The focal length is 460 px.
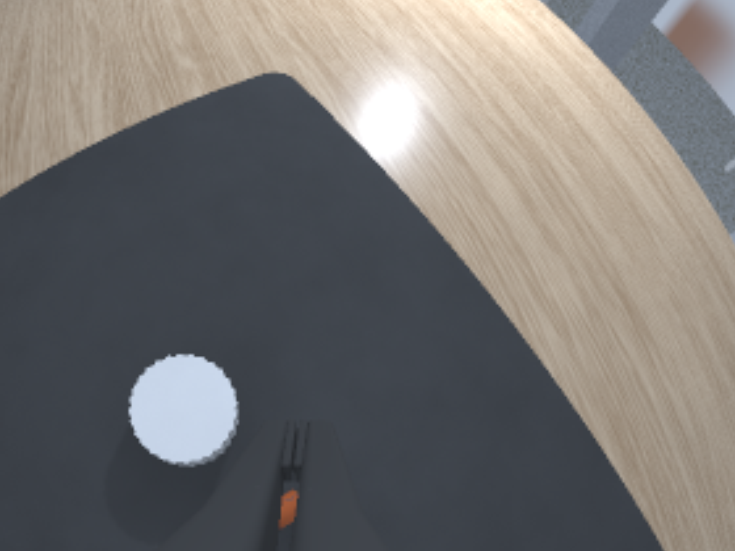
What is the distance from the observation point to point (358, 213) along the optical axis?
27.4 cm

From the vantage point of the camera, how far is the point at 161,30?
0.328 m

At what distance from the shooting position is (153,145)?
26.7 centimetres

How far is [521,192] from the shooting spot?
0.320 m

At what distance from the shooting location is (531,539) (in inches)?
8.07

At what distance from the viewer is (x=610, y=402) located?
0.842ft

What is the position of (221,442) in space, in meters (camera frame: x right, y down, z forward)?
(-0.062, 0.069, 0.178)

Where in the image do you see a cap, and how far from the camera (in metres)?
[185,410], 0.181 metres

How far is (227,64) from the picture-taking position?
0.318 metres

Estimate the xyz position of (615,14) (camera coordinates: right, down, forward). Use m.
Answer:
(1.109, -1.228, 1.662)

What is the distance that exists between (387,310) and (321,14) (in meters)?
0.296

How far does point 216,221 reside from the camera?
0.820ft

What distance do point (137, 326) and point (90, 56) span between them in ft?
0.822

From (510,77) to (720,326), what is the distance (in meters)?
0.295
